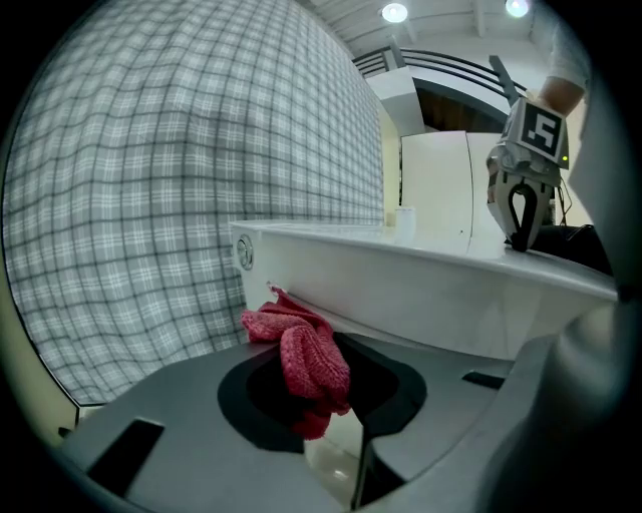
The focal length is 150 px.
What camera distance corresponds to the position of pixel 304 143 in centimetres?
45.4

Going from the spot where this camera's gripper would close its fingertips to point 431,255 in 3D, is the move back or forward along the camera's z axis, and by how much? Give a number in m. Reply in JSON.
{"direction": "back", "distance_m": 0.041}

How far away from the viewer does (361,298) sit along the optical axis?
98 mm

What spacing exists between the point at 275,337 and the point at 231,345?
0.424m

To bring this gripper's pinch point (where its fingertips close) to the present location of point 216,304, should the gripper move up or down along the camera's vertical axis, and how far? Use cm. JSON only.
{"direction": "down", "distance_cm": 7.1}

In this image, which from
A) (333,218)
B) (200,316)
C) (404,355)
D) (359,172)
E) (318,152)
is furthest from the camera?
(359,172)

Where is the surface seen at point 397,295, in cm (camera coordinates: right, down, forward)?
(4.7, 2.5, 8.7)

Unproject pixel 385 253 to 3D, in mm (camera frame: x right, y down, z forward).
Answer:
(38, -1, 86)

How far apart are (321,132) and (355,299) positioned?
0.665 m

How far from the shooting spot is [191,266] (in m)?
0.281

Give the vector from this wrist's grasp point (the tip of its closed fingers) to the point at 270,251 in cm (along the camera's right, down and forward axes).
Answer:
(-5.8, -5.6, 3.5)

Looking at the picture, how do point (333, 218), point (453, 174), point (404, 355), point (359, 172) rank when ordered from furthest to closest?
point (453, 174) > point (359, 172) > point (333, 218) > point (404, 355)

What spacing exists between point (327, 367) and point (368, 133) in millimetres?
1265

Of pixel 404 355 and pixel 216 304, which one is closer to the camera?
pixel 404 355

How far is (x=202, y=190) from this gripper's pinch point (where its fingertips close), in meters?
0.373

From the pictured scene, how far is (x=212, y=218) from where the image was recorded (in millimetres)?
299

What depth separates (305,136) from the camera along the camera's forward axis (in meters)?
0.451

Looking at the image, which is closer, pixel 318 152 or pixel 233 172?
pixel 233 172

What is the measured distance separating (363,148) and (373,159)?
178 millimetres

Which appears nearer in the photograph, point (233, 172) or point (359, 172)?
point (233, 172)

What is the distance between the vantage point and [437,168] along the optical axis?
1.431 metres

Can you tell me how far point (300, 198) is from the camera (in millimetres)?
479

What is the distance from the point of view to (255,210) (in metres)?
0.372

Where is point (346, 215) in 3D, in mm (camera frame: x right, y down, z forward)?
(127, -195, 735)

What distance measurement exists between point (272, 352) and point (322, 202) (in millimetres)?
565

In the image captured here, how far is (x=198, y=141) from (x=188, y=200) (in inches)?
5.58

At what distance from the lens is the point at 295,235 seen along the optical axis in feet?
0.397
